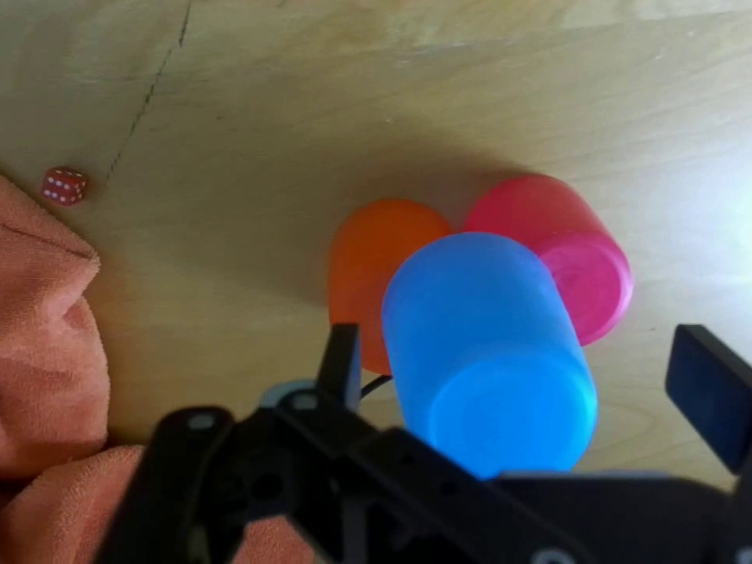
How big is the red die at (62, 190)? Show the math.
Actual size ≈ 2.0 cm
Edges: (58, 204), (71, 168)
Size in pixels = √((71 - 58)² + (204 - 168)²) = 38 px
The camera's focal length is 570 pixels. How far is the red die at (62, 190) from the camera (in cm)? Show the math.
Distance = focal length × actual size / size in pixels = 570 × 2.0 / 38 = 30.0 cm
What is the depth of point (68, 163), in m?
0.306
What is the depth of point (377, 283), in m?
0.240
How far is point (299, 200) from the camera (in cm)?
31.4
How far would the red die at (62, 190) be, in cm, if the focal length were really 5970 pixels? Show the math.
Distance = focal length × actual size / size in pixels = 5970 × 2.0 / 38 = 314.2 cm
